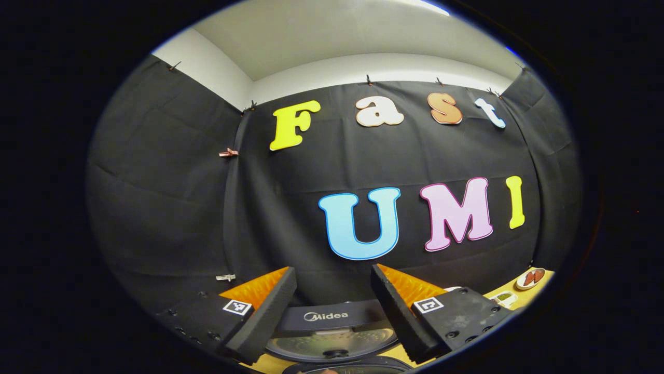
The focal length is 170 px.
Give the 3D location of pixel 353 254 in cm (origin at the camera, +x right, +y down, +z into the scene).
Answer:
(7.9, 27.7, 58.9)

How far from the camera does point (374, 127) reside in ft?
2.427

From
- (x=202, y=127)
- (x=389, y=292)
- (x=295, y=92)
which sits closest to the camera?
(x=389, y=292)

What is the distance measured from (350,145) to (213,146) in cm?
72.3

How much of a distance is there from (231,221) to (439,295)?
856 mm

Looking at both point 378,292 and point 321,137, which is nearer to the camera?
point 378,292

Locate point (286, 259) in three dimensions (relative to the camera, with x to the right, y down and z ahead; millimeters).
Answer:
(-196, 329, 629)

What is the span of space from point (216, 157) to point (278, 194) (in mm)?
430

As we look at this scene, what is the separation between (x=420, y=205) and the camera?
59.6cm

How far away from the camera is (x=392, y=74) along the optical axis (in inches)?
31.14

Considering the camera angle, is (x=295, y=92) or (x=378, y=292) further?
(x=295, y=92)

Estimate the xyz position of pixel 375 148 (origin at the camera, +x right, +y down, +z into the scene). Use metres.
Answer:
(0.193, -0.215, 0.709)

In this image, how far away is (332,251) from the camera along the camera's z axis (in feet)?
2.006

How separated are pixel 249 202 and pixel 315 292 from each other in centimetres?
56.2

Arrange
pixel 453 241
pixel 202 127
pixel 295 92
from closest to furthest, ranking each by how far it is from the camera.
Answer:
1. pixel 453 241
2. pixel 202 127
3. pixel 295 92

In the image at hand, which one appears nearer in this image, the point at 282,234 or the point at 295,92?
the point at 282,234

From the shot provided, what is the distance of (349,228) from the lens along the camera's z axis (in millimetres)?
628

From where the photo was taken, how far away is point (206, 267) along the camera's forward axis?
0.493 metres

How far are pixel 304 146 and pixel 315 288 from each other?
73.5 cm

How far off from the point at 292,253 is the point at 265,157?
0.571 metres

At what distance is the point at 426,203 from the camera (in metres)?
0.593

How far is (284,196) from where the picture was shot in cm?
73.6

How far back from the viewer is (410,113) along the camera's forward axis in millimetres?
704
